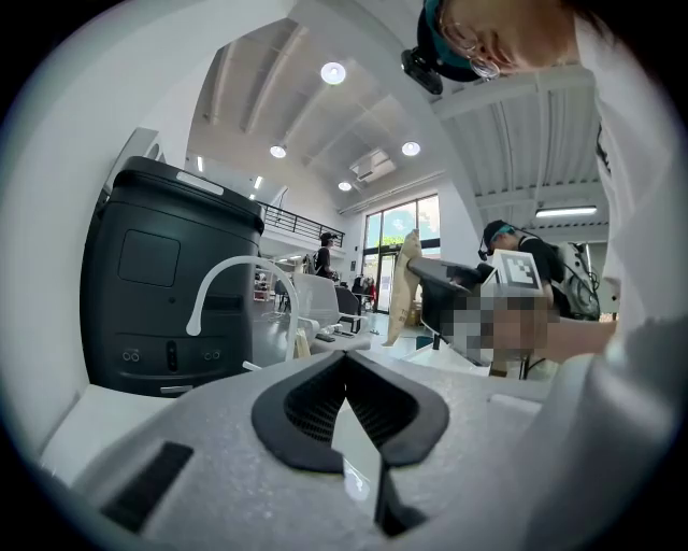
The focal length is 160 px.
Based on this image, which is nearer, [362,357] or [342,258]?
[362,357]

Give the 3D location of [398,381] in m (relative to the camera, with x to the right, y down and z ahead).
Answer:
(0.026, 0.052, 0.067)

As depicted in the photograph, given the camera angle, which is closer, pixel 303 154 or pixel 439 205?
pixel 439 205

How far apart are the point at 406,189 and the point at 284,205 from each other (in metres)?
4.305

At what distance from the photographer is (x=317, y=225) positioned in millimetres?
6292

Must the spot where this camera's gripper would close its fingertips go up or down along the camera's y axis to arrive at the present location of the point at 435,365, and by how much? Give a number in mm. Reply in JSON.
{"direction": "down", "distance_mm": 408}

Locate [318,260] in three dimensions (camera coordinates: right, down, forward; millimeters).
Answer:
(-343, -146, 2251)

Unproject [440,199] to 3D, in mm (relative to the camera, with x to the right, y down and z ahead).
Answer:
(2894, -2145, 4216)

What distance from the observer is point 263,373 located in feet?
0.239

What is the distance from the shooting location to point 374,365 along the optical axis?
8.4 cm

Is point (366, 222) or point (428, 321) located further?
point (366, 222)

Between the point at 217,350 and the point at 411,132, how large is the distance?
548.1 centimetres

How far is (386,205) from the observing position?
5.745m

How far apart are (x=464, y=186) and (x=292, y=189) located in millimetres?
5326

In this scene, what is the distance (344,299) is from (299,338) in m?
1.465

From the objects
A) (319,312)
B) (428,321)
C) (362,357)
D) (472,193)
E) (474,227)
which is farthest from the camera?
(474,227)

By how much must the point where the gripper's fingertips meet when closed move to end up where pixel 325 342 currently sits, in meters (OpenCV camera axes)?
(-0.122, 0.396, 0.861)

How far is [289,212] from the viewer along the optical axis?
18.061 feet

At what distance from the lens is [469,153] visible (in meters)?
1.445

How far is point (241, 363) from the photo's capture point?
18.03 inches

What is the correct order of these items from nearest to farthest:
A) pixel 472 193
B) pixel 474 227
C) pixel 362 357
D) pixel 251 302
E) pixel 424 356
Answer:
pixel 362 357
pixel 251 302
pixel 424 356
pixel 472 193
pixel 474 227

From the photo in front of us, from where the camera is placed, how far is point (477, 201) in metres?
2.224

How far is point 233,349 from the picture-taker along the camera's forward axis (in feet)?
1.434

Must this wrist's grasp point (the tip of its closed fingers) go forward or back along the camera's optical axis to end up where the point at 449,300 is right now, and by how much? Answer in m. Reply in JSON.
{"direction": "forward", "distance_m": 0.094}

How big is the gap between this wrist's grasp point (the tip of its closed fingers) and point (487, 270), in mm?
200

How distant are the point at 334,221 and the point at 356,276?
2.531 meters

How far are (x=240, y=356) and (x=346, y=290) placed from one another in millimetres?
1504
